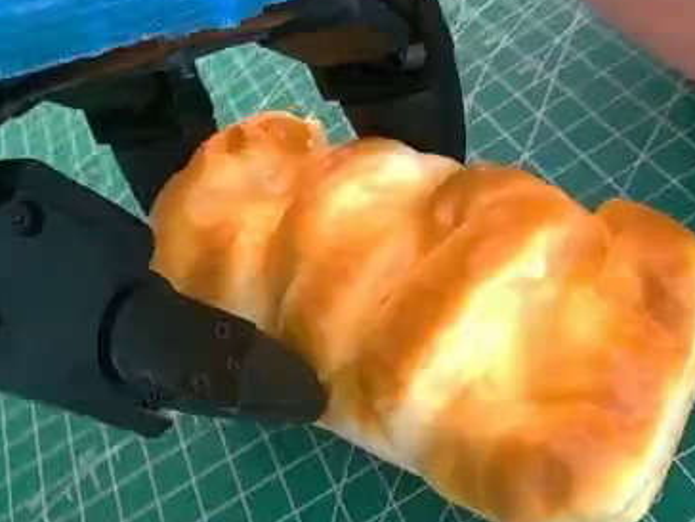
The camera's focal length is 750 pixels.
Report the depth value at the bread seen at (468,333). Use cm. Digits only.
11.0
Could you estimate how far the point at (340,413) is from the camera? Use cm. Digits only.
12.1
Not the pixel distance, the real one: how far is the point at (411,488) from the bread seen at (468,333)? Use cm. Digits only.
4.2
Quick sanity check: the point at (680,352) more than 5 cm out from the camera? Write 1 for yes and 0 for no.
1
What distance is the point at (411,488) from the camera at? Use cm. Digits only.
13.9
What's the depth of the point at (533,318) in this frame? Use cm. Digits only.
11.2
